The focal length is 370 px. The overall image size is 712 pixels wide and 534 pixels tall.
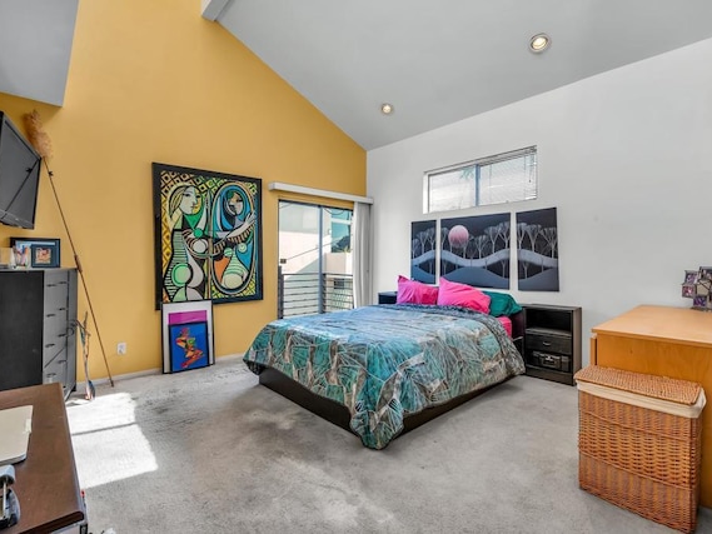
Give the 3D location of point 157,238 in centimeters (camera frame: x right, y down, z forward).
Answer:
(-207, -30, 379)

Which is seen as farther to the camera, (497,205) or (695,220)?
(497,205)

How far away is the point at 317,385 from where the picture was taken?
261cm

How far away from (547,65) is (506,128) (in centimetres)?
73

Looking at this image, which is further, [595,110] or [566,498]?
[595,110]

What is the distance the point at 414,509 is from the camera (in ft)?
5.69

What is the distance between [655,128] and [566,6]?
1.27m

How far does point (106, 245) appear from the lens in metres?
3.53

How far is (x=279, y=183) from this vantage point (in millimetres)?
4604

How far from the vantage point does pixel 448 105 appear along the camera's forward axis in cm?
439

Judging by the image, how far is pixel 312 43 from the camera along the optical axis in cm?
411

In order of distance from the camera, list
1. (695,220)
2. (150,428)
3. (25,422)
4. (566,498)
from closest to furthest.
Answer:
1. (25,422)
2. (566,498)
3. (150,428)
4. (695,220)

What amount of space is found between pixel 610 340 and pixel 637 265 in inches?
69.4

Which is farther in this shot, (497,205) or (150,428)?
(497,205)

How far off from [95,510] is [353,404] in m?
1.37

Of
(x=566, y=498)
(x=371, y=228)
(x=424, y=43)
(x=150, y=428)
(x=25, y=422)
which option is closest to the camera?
(x=25, y=422)

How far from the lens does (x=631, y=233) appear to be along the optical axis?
3304 millimetres

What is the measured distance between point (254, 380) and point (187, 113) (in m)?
2.95

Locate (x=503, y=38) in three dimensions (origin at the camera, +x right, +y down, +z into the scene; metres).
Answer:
(1.37, -2.13, 3.42)

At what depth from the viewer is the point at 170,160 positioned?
12.8 feet

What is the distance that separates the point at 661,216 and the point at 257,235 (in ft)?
13.3

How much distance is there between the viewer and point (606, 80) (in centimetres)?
343

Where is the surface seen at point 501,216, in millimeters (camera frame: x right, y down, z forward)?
(1635, -566, 4156)
